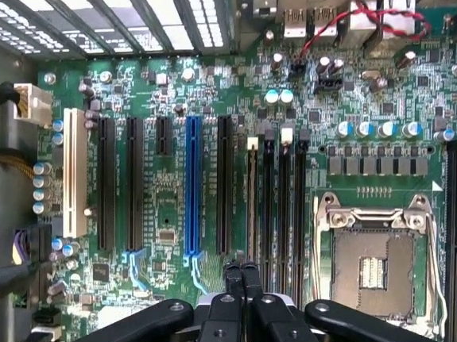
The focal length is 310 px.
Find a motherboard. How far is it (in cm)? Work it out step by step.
Position in the image: (183, 166)
Edge pixels: (35, 186), (451, 183)
Span in the image = √((451 - 35)² + (186 - 183)²) = 416 px
Actual span ≈ 27.2 cm
Depth = focal length · actual span / span in the image = 310 · 27.2 / 416 = 20.3 cm
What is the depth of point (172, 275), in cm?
21.4
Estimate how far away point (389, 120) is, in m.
0.20
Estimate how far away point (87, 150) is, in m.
0.22
